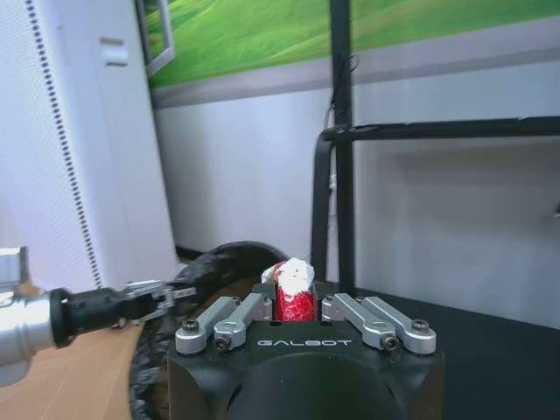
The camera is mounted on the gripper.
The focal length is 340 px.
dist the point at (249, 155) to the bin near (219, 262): 32.8 in
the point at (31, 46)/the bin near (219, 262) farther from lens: the point at (31, 46)
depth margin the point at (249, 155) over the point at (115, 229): 8.0 in
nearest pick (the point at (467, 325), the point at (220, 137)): the point at (467, 325)
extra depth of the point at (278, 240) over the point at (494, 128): 28.1 in
